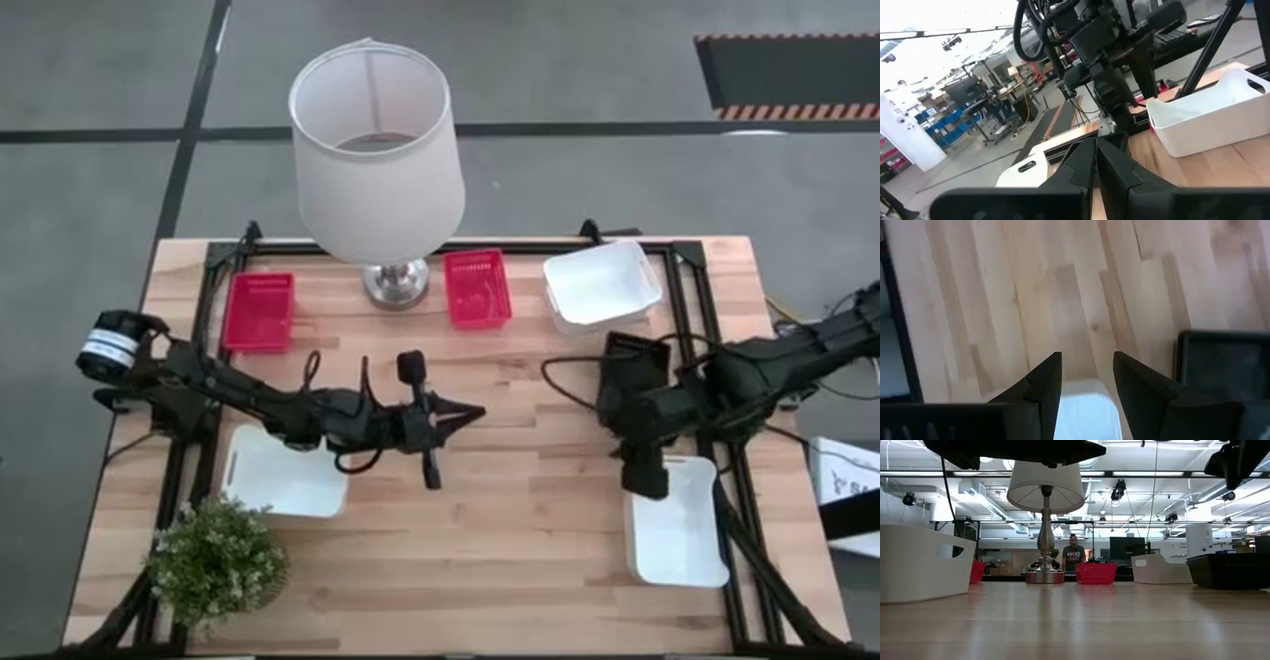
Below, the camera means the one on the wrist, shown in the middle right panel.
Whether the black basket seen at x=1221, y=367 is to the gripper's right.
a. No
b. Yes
b
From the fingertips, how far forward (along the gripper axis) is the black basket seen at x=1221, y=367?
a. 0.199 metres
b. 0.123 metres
b
